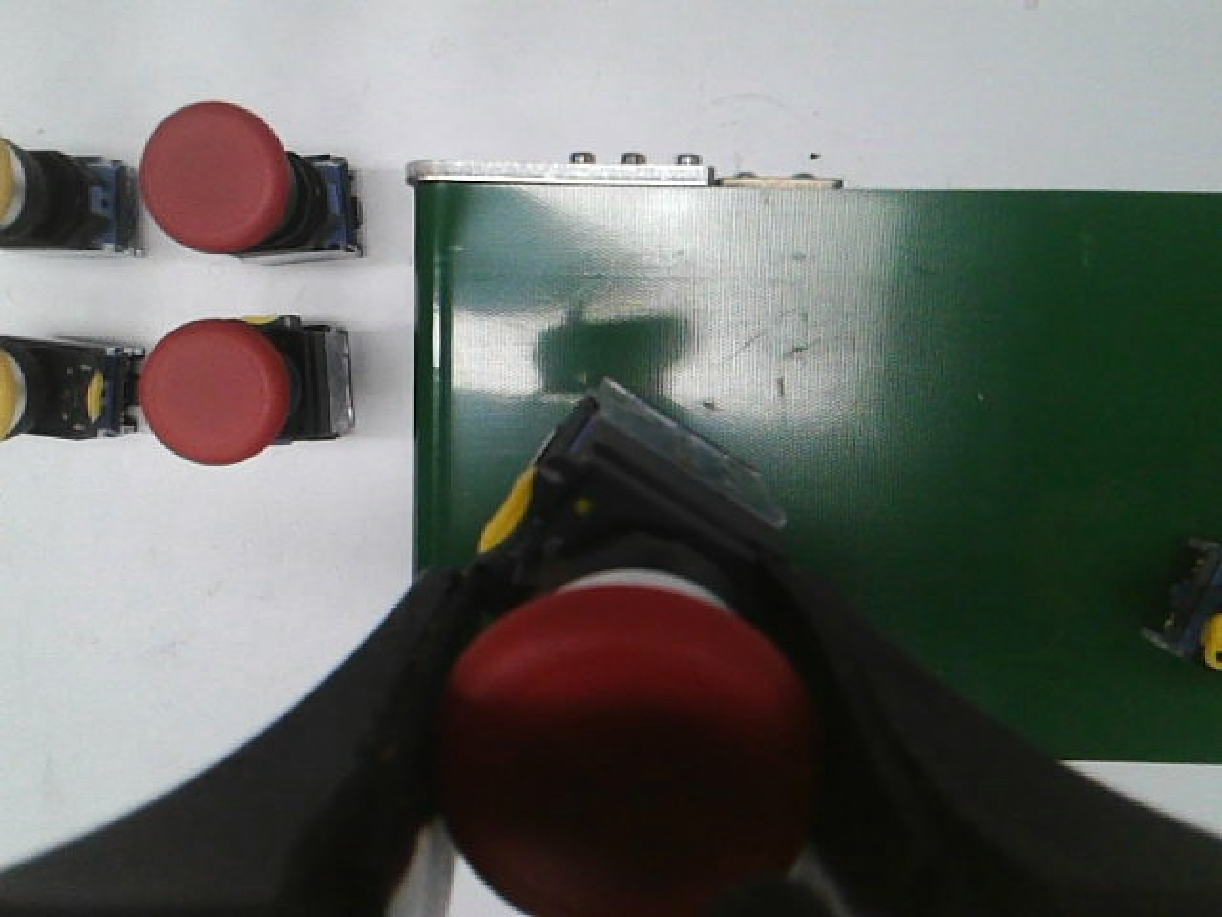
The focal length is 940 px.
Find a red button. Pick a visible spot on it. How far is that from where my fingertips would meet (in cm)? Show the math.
Where the fingertips would meet: at (609, 687), depth ~ 11.6 cm
Red button: at (214, 383), depth ~ 24.1 cm
Ahead = object depth - fingertip depth = 24.1 - 11.6 = 12.5 cm
Right of the fingertips ~ -10.1 cm
Down from the fingertips ~ -4.2 cm
Straight-line distance = sqrt(ahead**2 + right**2 + down**2) = sqrt(12.5**2 + (-10.1)**2 + (-4.2)**2) = 16.6 cm
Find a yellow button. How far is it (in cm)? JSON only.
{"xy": [503, 524], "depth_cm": 13.0}
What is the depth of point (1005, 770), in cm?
6.9
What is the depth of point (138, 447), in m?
0.32
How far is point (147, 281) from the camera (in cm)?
31.3
